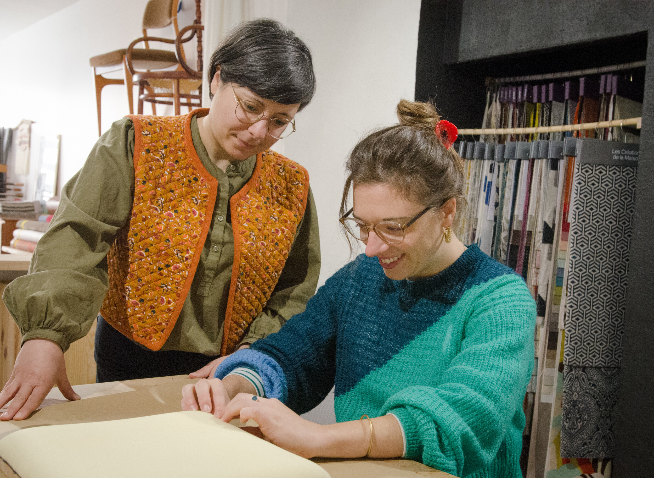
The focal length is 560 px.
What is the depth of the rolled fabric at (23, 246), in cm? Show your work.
Edges: (10, 241), (35, 247)
True size ≈ 25.2 cm
Size in the image = √((35 - 10)² + (247 - 241)²) = 26 px
Depth = focal length · true size / size in the image = 560 · 25.2 / 26 = 542.8 cm
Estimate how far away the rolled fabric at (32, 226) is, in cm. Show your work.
Edges: (16, 222), (47, 227)
True size ≈ 31.5 cm
Size in the image = √((47 - 16)² + (227 - 222)²) = 31 px
Depth = focal length · true size / size in the image = 560 · 31.5 / 31 = 569.0 cm
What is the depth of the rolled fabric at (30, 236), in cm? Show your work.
Edges: (12, 232), (41, 237)
True size ≈ 28.1 cm
Size in the image = √((41 - 12)² + (237 - 232)²) = 29 px
Depth = focal length · true size / size in the image = 560 · 28.1 / 29 = 542.6 cm
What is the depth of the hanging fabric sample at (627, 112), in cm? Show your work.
Edges: (629, 99), (625, 142)
True size ≈ 14.5 cm
Size in the image = √((629 - 625)² + (142 - 99)²) = 43 px
Depth = focal length · true size / size in the image = 560 · 14.5 / 43 = 188.8 cm
